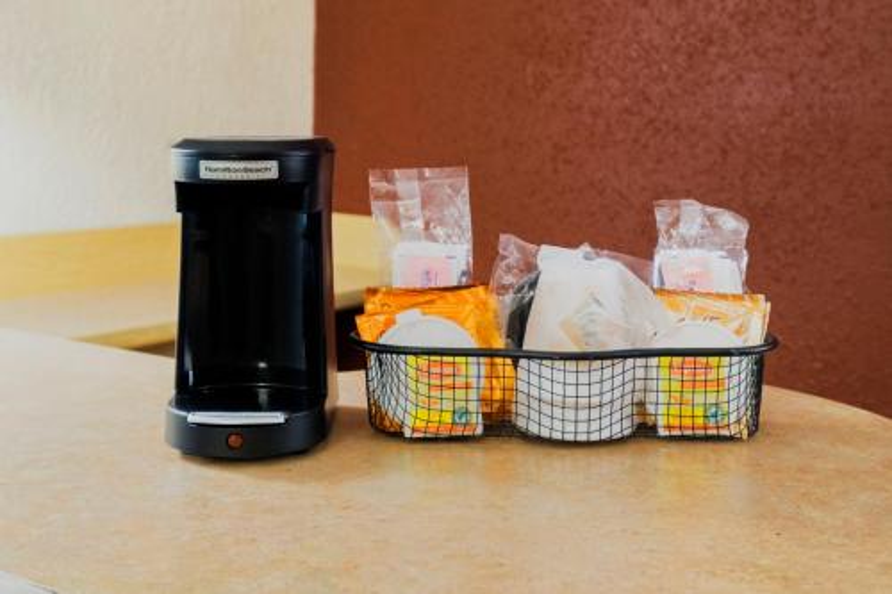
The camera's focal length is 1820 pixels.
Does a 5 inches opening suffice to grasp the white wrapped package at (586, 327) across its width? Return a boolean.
True
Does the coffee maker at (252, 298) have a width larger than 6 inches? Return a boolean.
False
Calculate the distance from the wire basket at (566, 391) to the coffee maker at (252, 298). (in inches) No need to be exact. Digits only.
9
